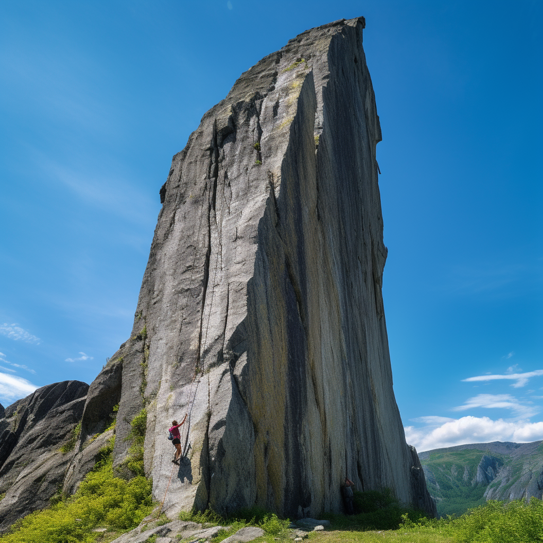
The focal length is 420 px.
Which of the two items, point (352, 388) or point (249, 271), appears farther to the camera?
point (352, 388)

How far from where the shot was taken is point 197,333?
15422 millimetres

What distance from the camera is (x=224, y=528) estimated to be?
33.6 ft

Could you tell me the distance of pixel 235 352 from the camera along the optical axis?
548 inches

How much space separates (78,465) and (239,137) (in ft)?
51.9

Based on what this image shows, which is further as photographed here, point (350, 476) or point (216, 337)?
point (350, 476)

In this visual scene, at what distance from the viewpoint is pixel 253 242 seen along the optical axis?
1585cm

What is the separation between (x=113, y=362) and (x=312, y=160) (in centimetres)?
1365

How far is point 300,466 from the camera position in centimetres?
1464

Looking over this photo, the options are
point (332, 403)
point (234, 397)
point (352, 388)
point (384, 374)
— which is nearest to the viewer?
point (234, 397)

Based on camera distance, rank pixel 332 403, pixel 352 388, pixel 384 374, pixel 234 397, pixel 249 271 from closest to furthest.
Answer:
pixel 234 397 < pixel 249 271 < pixel 332 403 < pixel 352 388 < pixel 384 374

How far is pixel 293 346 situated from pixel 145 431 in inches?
244

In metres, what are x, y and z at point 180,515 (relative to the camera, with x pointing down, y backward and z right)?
(6.35, -11.05, -2.38)

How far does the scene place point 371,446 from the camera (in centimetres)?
2478

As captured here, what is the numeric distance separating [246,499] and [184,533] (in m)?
2.39

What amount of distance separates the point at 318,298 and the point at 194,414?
8341 mm

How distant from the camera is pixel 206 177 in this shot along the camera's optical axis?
798 inches

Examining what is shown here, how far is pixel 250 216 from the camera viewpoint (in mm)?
16703

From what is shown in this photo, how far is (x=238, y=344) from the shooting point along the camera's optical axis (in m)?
14.0

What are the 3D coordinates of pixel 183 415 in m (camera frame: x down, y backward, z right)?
(4.60, -13.55, -2.80)

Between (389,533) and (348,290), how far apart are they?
15.5 m

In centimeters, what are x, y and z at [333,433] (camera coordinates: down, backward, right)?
(683, -1788, 260)

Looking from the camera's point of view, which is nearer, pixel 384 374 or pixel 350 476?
pixel 350 476
